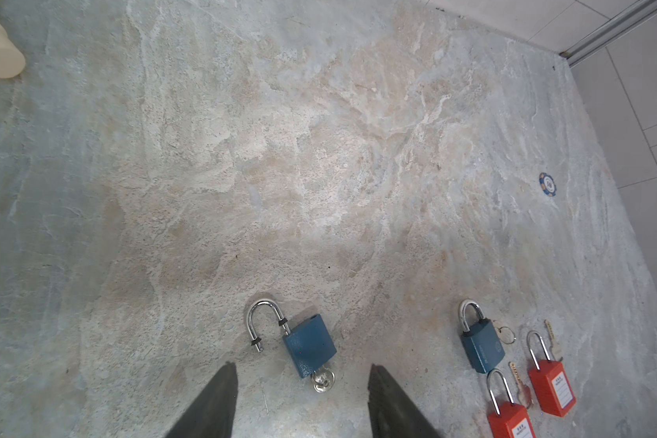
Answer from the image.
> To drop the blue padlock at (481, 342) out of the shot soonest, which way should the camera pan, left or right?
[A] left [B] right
[A] left
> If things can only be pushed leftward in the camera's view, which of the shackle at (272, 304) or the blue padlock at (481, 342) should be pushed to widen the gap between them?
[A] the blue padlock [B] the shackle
[B] the shackle
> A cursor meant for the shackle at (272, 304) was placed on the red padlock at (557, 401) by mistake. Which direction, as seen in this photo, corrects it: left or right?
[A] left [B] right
[A] left
